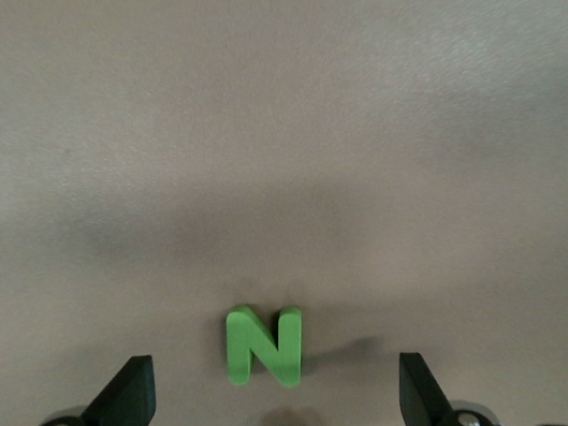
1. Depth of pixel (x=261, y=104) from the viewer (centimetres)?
about 15.9 cm
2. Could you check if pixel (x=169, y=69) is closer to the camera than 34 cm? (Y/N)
Y
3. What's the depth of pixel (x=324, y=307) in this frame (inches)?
about 6.7 in
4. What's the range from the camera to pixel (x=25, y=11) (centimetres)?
about 16.3 cm
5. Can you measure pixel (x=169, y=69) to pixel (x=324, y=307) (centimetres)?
about 11.2 cm
